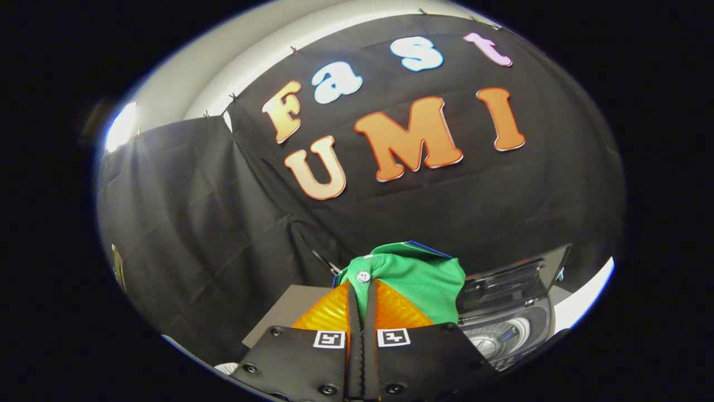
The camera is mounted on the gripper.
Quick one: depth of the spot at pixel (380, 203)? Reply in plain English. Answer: The spot at pixel (380, 203) lies at roughly 80.2 centimetres from the camera.
